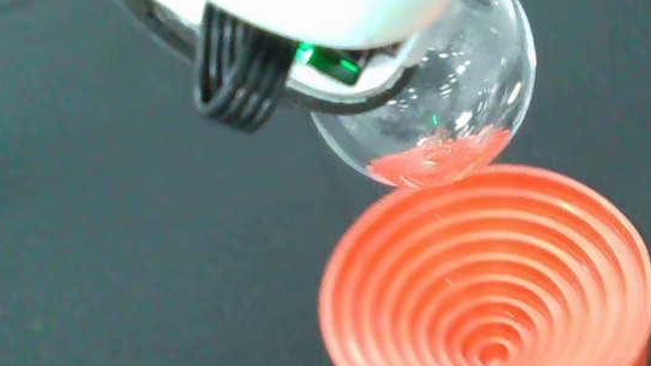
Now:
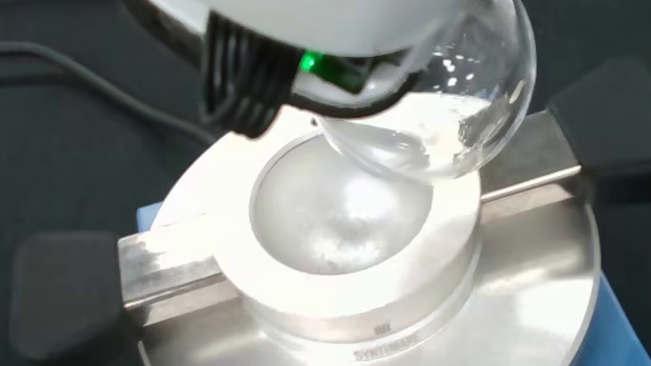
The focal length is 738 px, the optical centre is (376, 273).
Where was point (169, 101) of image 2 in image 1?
out of view
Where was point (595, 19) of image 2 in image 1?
out of view
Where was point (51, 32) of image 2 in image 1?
out of view
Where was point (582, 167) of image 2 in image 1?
out of view
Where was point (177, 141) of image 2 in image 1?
out of view
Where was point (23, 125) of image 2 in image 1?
out of view
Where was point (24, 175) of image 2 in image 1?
out of view
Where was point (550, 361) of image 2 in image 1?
out of view
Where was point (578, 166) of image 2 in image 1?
out of view
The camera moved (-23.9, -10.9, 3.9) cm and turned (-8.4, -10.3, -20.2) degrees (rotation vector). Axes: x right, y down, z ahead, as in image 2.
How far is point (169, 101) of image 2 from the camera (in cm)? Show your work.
Same point in image 1: out of view, so can't triangulate
Estimated depth ≈ 39.4 cm
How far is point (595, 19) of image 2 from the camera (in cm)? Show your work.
Same point in image 1: out of view, so can't triangulate
Estimated depth ≈ 39.1 cm
